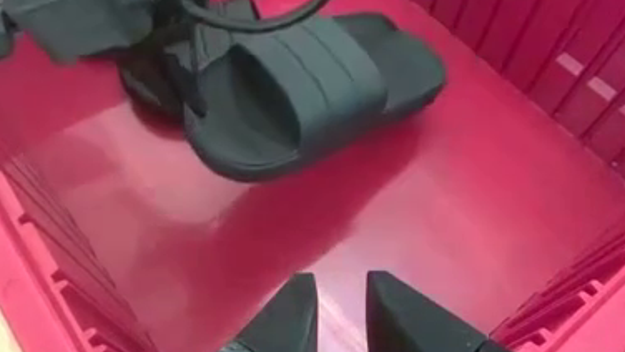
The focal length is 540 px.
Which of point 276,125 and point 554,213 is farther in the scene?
point 554,213

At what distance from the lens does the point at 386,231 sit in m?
0.44

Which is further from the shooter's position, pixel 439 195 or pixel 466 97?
pixel 466 97

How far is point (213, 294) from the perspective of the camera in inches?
15.81

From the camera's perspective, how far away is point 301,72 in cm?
33.5

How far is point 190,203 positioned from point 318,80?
16.9 cm

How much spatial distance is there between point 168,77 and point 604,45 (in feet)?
1.07

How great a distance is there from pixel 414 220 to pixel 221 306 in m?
0.17

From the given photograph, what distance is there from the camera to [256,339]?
0.07 metres

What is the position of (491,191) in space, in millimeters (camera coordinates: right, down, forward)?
(149, 14, 460)

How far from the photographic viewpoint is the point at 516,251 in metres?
0.43

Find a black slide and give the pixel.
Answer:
(306,85)

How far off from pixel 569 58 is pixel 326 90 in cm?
23.6

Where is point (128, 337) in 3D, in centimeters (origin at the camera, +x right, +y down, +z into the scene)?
(-10.3, 9.1, 29.5)

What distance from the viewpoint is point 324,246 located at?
427 millimetres

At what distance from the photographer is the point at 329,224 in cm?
43.8

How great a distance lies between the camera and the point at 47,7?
7.93 inches
